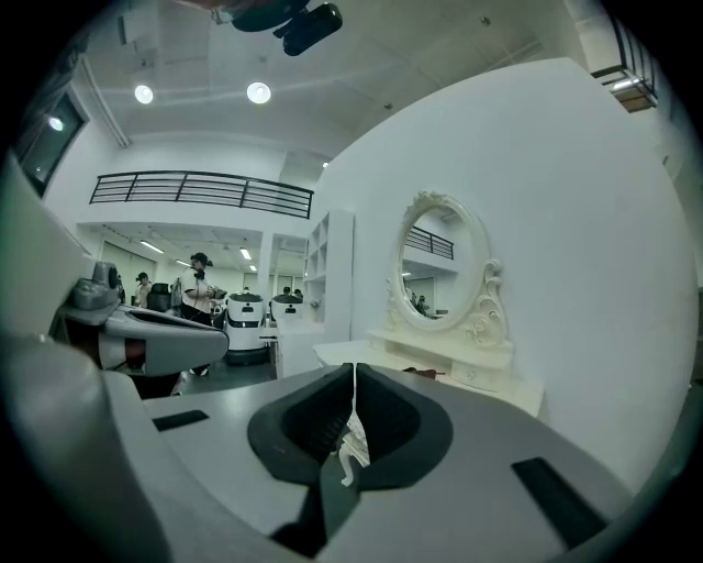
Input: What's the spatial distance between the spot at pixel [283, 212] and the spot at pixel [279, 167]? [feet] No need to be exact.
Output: 5ft
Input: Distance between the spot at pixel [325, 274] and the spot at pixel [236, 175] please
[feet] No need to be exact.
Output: 13ft
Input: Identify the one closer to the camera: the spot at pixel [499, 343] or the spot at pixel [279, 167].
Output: The spot at pixel [499, 343]
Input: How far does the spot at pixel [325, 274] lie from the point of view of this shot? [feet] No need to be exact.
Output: 5ft
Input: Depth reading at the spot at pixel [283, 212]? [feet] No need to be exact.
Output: 12ft
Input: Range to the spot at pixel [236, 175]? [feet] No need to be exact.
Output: 10ft
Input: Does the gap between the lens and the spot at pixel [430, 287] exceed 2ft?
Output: Yes
